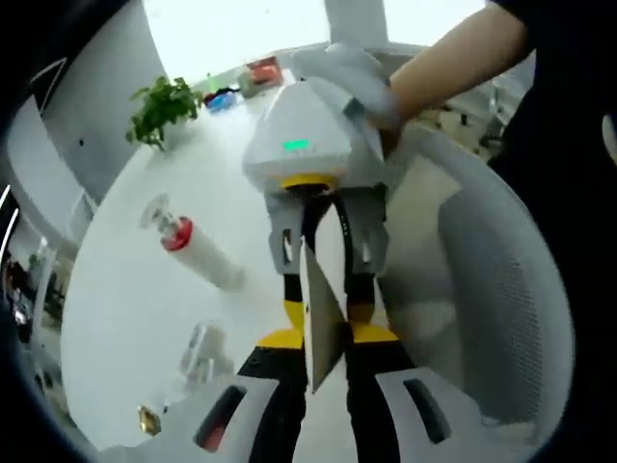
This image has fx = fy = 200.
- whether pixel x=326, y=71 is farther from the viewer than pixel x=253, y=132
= no
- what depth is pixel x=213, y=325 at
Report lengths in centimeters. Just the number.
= 25.2
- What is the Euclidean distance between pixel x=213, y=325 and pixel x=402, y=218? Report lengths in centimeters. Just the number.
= 34.0
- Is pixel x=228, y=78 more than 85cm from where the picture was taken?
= yes
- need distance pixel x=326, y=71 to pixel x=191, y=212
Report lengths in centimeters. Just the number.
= 43.7
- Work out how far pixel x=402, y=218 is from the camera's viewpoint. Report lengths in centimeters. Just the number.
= 31.8
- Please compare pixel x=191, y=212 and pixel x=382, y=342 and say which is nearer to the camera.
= pixel x=382, y=342
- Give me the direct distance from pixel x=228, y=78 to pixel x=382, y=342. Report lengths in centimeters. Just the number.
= 249.3
